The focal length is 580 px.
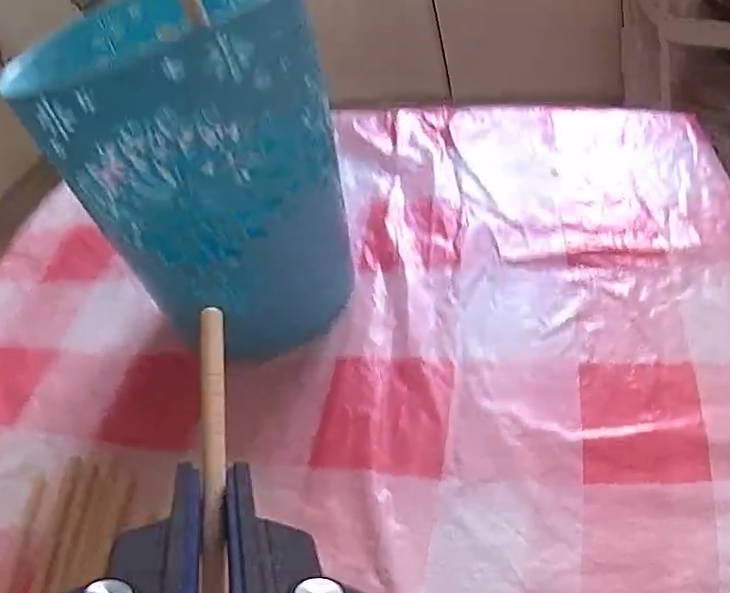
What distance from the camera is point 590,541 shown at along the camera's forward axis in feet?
0.598

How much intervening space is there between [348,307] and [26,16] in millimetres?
1343

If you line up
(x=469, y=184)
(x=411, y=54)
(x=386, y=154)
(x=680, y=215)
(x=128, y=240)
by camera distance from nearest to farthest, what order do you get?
(x=128, y=240), (x=680, y=215), (x=469, y=184), (x=386, y=154), (x=411, y=54)

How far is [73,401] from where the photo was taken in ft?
0.887

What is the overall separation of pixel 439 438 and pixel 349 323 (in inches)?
3.05

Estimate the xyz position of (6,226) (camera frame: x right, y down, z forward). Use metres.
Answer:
(-0.944, -0.206, 1.333)

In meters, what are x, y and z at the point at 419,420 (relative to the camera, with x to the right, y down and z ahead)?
(0.023, 0.049, 0.233)

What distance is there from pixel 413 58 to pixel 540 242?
36.89 inches

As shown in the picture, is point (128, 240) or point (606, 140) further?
point (606, 140)

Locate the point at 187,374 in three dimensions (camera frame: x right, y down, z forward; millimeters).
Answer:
(-86, 38, 271)

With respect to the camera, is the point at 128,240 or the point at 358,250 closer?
the point at 128,240

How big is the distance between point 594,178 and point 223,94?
0.233 meters

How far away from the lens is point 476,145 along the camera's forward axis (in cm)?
36.5

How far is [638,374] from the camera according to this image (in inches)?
8.95

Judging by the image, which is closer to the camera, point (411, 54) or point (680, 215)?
point (680, 215)

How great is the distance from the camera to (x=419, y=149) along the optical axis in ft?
1.225

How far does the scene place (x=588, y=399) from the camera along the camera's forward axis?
0.225 m

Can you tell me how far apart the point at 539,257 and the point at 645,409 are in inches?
3.88

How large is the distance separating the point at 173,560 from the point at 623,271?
25.3 centimetres

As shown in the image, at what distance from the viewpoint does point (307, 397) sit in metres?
0.250

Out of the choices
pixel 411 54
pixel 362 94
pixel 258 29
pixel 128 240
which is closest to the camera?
pixel 258 29

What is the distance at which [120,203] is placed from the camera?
199 mm

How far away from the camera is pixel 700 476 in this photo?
0.189 m
